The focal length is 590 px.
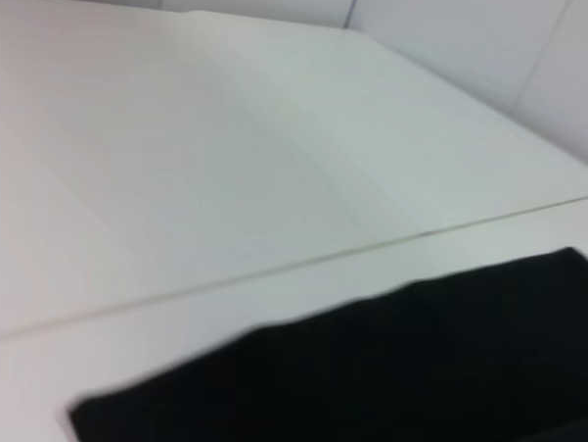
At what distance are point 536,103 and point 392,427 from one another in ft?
2.565

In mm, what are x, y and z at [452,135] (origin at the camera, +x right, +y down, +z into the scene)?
(224, -121, 846)

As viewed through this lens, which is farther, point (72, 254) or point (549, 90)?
point (549, 90)

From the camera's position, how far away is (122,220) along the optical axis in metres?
0.444

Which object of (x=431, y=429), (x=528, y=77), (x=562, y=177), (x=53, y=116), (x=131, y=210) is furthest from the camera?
(x=528, y=77)

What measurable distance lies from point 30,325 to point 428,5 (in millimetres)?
965

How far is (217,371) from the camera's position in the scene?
0.350m

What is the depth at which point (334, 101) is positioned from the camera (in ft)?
2.668

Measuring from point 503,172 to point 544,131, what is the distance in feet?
0.843

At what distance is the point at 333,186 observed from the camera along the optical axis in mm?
597

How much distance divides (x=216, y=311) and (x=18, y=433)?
141 mm

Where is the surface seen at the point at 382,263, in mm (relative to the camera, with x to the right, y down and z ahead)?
(75, 36, 505)

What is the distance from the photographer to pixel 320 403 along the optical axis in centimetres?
35.4

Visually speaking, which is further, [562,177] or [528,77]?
[528,77]

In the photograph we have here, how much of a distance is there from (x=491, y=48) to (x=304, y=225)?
2.210ft

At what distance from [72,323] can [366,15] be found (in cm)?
100.2

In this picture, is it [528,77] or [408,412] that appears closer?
[408,412]

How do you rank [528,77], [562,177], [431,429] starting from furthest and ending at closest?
[528,77] > [562,177] > [431,429]

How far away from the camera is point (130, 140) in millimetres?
547

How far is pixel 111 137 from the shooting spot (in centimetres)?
53.9

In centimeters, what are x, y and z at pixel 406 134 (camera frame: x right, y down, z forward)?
(14.9, -11.4, 79.0)

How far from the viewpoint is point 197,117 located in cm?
63.4

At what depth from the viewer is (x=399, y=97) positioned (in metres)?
0.920
